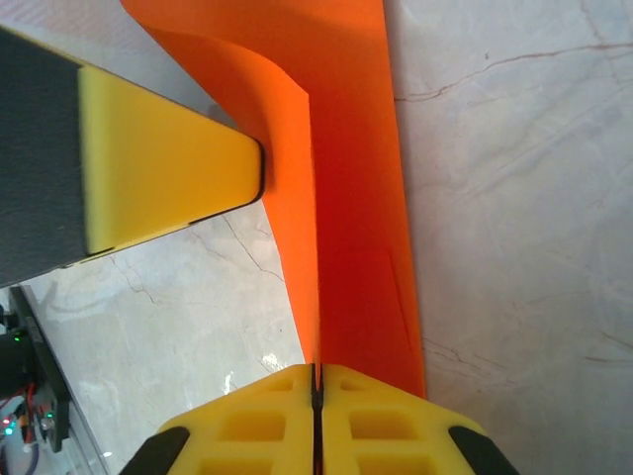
<question>Camera distance of the paper at (351, 168)? Tell me briefly.</question>
<answer>Its depth is about 9.1 cm.</answer>
<question>Camera distance of the point at (322, 103)? Tell me briefly.</question>
<answer>Its depth is about 9.3 cm.</answer>
<question>Camera distance of the point at (151, 60)? Tell me briefly.</question>
<answer>Its depth is about 16.6 cm.</answer>
<question>Camera distance of the point at (405, 337)? Tell me briefly.</question>
<answer>Its depth is about 8.8 cm.</answer>
<question>Camera distance of the point at (477, 259)? Tell me briefly.</question>
<answer>Its depth is about 7.7 cm.</answer>
<question>Camera distance of the point at (601, 86)? Tell me briefly.</question>
<answer>Its depth is about 6.1 cm.</answer>
<question>Measure the paper at (351, 168) to the point at (405, 337), straight line. Tell me briefly.</question>
<answer>About 4.1 cm, straight-line.</answer>
